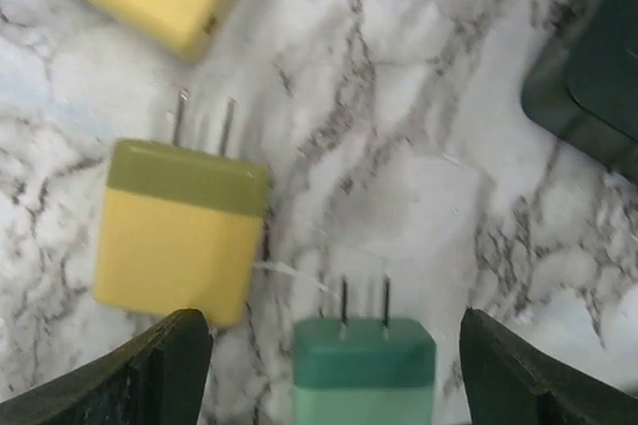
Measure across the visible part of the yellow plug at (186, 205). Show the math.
Real size ~ 4.0 cm
Edge pixels: (106, 192), (262, 218)
Apparent size = sqrt((262 - 106)**2 + (218 - 192)**2) = 158 px
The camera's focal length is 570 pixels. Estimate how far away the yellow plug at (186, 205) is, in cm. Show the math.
Distance = focal length * real size / apparent size = 570 * 4.0 / 158 = 14.4 cm
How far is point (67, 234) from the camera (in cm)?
16.9
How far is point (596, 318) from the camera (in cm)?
19.6
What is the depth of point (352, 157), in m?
0.177
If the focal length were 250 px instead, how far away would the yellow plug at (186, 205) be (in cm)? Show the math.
Distance = focal length * real size / apparent size = 250 * 4.0 / 158 = 6.3 cm
